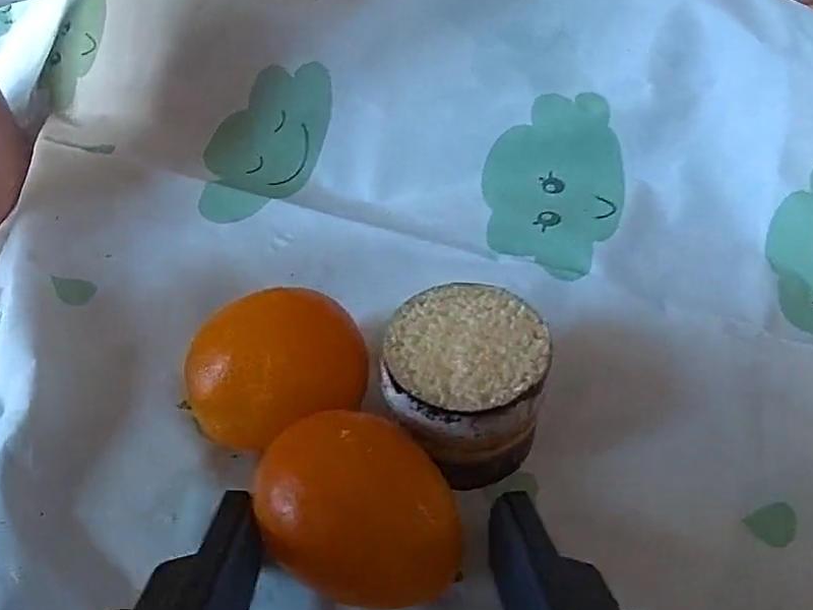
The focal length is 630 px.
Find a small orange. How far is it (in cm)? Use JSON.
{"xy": [355, 510], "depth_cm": 10.3}
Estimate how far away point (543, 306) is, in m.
0.159
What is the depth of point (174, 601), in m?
0.083
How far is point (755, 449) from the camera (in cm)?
12.8
